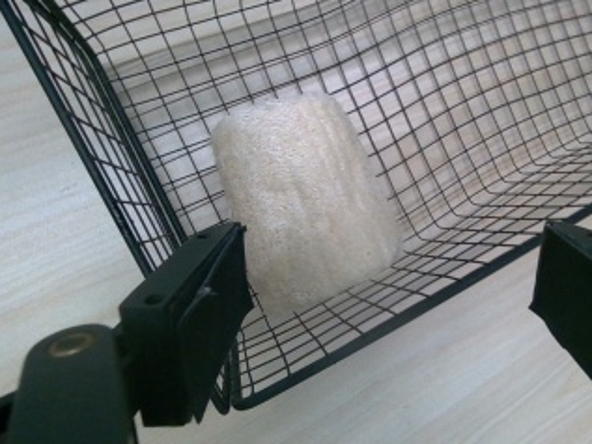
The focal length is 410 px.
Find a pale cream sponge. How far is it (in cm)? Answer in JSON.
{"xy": [312, 208], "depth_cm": 14.6}
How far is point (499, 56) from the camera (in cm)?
24.7
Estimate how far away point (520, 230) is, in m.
0.25
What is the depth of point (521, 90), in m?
0.25
